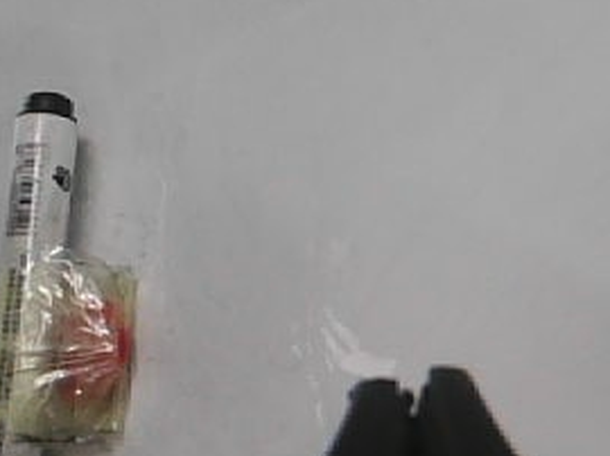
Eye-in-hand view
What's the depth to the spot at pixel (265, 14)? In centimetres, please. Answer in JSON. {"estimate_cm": 31.3}
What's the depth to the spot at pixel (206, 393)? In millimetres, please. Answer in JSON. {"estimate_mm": 299}
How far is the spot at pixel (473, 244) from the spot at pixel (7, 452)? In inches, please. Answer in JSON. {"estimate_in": 5.1}
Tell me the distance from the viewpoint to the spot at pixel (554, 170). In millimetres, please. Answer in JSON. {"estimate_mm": 253}
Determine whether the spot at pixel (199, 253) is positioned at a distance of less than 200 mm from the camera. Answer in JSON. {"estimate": false}
